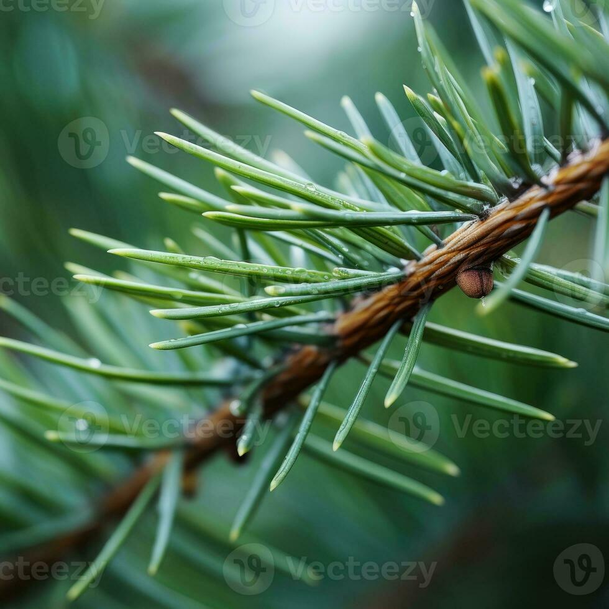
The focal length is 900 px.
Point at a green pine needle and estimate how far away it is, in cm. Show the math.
Pixel: (364, 388)
Endpoints: (334, 450), (399, 319)
Size in the image = sqrt((399 - 334)^2 + (450 - 319)^2) = 146 px
Real size ≈ 2.0 cm
Depth = focal length * real size / size in the image = 900 * 2.0 / 146 = 12.3 cm
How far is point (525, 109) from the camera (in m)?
0.114
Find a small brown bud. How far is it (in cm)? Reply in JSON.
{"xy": [475, 281], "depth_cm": 11.8}
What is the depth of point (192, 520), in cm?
18.0
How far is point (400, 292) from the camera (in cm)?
12.5
